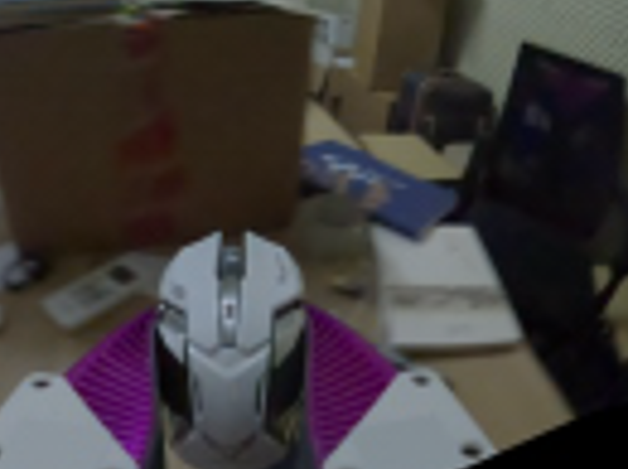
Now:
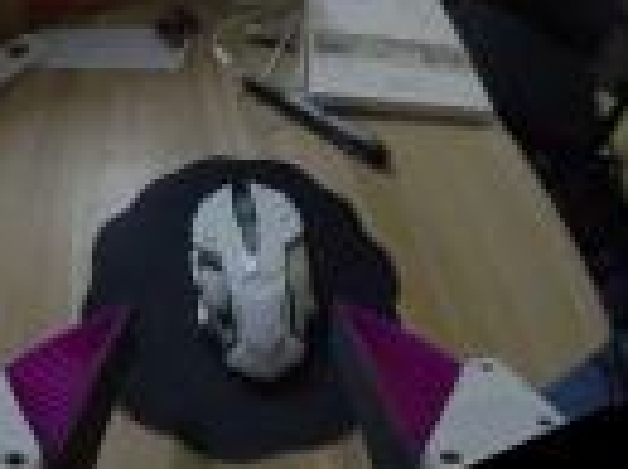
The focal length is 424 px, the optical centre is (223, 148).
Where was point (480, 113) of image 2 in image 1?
[514, 342]
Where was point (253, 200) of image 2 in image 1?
hidden
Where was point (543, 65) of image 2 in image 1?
[546, 256]
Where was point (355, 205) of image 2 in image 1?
hidden
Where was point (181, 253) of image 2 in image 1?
out of view
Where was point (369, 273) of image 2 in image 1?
out of view
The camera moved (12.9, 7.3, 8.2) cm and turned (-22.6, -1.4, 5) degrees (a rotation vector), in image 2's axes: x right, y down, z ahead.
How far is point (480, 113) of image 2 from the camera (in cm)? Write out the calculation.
Same point in image 1: (514, 342)
Lens distortion: too large to triangulate
Estimated depth ≈ 32.7 cm
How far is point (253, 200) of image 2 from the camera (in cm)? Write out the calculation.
Same point in image 1: hidden, so can't triangulate
Estimated depth ≈ 25.2 cm
